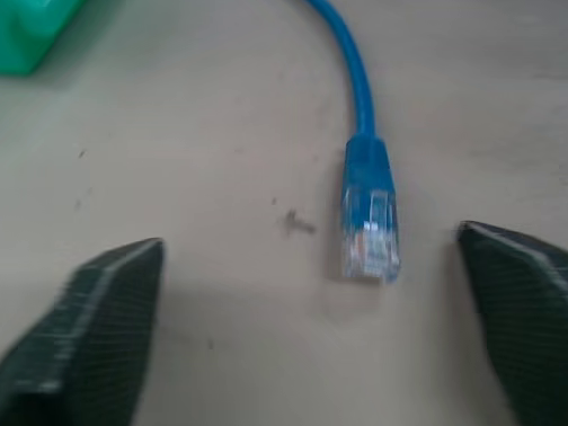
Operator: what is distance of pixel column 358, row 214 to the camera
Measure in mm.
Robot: roughly 99 mm
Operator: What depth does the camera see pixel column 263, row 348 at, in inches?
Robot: roughly 3.6 in
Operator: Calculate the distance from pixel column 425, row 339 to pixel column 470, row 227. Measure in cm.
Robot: roughly 2.7 cm
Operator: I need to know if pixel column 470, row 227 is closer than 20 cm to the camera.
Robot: yep
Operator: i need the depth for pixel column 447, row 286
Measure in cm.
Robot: roughly 9.9 cm
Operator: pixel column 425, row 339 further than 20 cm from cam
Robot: nope
